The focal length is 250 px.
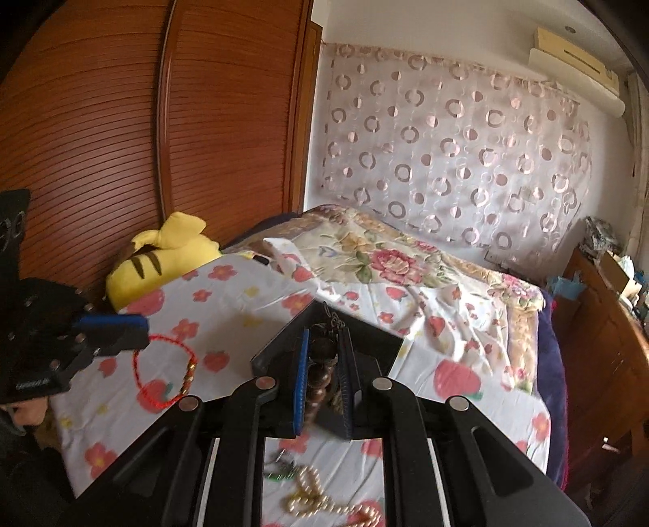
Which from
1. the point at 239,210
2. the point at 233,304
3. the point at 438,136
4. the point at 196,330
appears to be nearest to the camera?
the point at 196,330

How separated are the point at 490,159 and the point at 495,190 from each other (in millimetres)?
236

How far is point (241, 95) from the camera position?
0.801 meters

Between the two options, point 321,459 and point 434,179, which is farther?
point 434,179

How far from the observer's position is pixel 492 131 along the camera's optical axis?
4.226 feet

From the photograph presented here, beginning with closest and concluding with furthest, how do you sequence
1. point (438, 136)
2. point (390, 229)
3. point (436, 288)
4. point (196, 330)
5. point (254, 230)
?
point (196, 330) → point (436, 288) → point (254, 230) → point (390, 229) → point (438, 136)

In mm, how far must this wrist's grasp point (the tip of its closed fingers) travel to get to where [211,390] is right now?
214

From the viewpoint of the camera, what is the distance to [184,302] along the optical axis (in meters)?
0.376

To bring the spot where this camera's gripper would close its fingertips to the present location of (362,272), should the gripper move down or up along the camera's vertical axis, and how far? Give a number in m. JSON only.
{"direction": "up", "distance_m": 0.039}

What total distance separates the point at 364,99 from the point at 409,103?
0.384m

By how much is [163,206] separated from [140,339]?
2.674ft

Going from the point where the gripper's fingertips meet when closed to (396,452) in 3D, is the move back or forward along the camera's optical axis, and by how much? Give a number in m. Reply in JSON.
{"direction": "back", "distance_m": 0.079}

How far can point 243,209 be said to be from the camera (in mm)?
1118

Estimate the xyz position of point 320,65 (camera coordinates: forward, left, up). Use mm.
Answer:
(1680, 30, 1889)

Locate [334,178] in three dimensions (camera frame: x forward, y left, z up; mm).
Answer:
(2180, -100, 865)

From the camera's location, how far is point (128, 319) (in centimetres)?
12.8

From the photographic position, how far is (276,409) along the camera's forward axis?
0.070 meters

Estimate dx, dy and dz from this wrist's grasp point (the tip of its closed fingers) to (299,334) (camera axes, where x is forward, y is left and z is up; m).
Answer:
(0.180, 0.031, -0.041)

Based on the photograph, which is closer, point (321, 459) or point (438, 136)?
point (321, 459)

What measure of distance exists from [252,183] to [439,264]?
98.1 centimetres

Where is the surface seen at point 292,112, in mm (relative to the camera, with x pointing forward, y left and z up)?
(1084, 160, 822)

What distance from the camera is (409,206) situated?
1.937 m

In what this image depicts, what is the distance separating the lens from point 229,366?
11.44 inches

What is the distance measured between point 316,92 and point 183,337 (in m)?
2.324

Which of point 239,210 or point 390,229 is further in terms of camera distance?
point 390,229

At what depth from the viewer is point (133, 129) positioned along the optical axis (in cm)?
53.2

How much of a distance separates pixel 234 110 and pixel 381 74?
142.9cm
